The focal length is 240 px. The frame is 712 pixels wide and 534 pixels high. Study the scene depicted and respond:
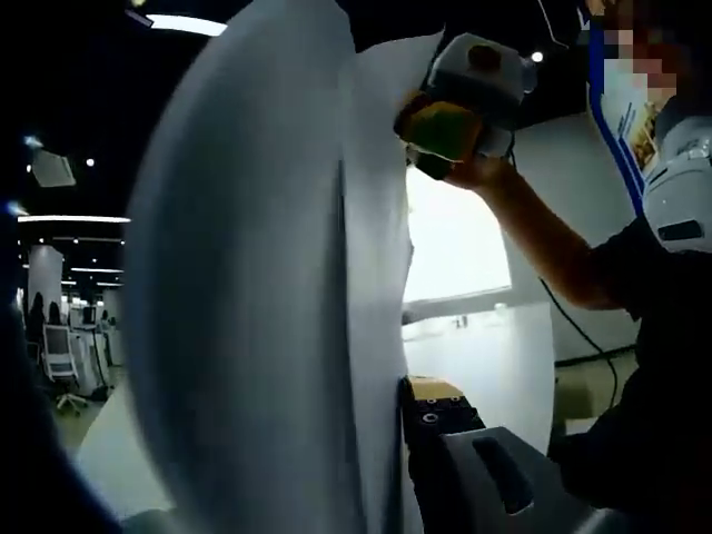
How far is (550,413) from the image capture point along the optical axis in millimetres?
243

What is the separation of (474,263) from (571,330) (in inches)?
51.78

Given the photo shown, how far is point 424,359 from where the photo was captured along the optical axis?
798 millimetres

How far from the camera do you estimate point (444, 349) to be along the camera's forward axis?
2.910ft

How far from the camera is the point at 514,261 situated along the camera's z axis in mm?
2128

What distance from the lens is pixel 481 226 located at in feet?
7.829

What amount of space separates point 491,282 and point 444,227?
0.849 meters

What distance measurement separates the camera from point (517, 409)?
297 mm

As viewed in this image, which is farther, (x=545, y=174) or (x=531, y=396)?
(x=545, y=174)

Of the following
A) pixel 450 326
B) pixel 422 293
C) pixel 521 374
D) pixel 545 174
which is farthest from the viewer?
pixel 422 293

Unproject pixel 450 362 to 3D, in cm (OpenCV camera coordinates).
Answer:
(24.4, 31.1, 70.6)

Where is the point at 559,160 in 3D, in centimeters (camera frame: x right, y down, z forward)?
(195.6, -114.5, 174.0)

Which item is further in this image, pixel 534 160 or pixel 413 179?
pixel 413 179

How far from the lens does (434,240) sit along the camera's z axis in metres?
2.766

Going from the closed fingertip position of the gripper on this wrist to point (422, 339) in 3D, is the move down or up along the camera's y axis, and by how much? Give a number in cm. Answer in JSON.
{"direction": "down", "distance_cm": 33.3}

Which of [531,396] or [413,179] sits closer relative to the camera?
[531,396]

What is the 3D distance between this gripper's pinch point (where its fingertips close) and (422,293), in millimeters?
2778

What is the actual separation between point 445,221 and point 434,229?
0.171 meters

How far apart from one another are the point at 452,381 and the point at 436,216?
2.474 metres

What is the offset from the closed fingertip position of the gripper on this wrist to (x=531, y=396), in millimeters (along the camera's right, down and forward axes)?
(297, 194, 199)

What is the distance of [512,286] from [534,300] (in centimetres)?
29.1

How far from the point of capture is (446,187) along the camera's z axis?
2685 millimetres

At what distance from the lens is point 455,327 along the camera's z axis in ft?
4.518

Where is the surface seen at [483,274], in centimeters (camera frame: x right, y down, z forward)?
(115.7, 6.9, 235.1)

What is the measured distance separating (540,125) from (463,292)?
7.329 feet

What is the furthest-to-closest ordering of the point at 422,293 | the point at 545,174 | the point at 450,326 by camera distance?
the point at 422,293
the point at 545,174
the point at 450,326
